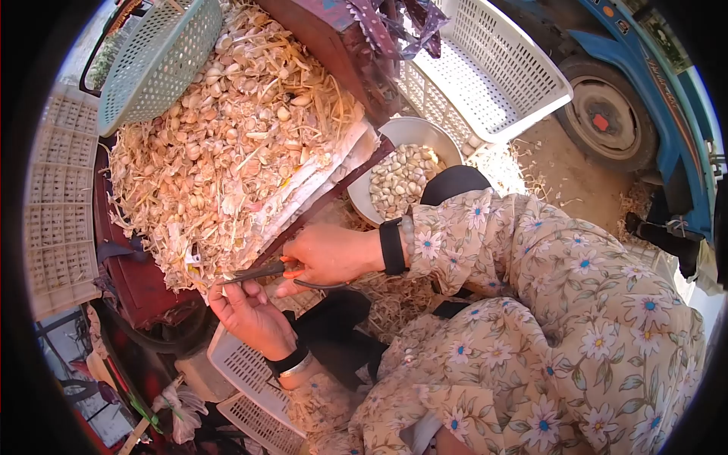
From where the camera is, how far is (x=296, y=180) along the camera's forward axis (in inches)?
13.37

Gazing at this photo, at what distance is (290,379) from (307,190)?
275mm

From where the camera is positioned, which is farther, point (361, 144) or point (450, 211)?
point (361, 144)

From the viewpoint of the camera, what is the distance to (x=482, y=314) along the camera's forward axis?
0.205 meters

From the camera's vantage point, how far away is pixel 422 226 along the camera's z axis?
0.239 meters

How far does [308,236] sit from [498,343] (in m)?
0.227

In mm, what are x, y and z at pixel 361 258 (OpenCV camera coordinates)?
(-18, 29, 255)

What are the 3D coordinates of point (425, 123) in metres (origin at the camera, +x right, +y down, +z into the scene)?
(0.112, -0.254, 0.499)

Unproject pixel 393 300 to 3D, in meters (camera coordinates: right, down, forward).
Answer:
(0.049, 0.218, 0.721)

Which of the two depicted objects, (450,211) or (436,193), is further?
(436,193)

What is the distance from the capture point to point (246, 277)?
0.240 metres

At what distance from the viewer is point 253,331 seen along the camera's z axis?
22.2 cm

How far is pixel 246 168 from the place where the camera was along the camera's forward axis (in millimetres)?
340

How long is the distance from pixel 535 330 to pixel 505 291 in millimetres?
137

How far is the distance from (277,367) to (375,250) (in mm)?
196

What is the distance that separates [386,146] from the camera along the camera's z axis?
35.8 centimetres

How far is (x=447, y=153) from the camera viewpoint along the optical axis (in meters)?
0.539

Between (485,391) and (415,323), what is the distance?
23.0 centimetres

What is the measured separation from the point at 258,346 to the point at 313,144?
296 mm

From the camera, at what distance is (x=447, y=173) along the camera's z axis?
1.039ft
